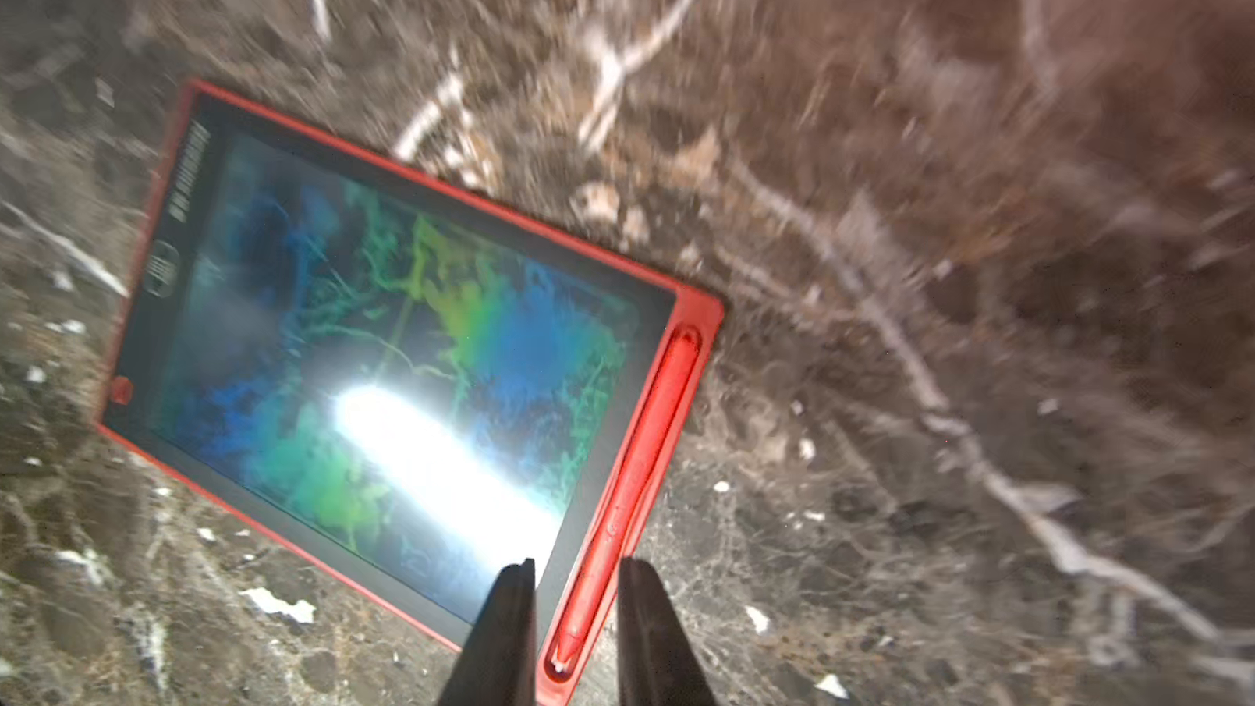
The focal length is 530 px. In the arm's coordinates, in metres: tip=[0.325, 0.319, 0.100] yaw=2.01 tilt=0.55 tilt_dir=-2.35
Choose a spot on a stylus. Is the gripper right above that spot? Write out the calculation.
Stylus: pixel (637, 470)
Going straight down, the gripper lands at: (622, 471)
Gap right in the picture ≈ 0.005 m
Gap up in the picture ≈ 0.001 m
Picture right, in the arm's axes = (cos(yaw), sin(yaw)) = (cos(2.01), sin(2.01)) = (-0.425, 0.905)
Picture up, in the arm's axes = (-sin(yaw), cos(yaw)) = (-0.905, -0.425)
Move = gap right · picture right + gap up · picture up = 0.005 · (-0.425, 0.905) + 0.001 · (-0.905, -0.425) = (-0.003, 0.004) m
Target = tip + move = (0.325, 0.319) + (-0.003, 0.004) = (0.322, 0.323) m
Length of the move = √((-0.003)² + 0.004²) = 0.005 m
Lined up (within 0.02 m)? 0.005 < 0.02, so yes
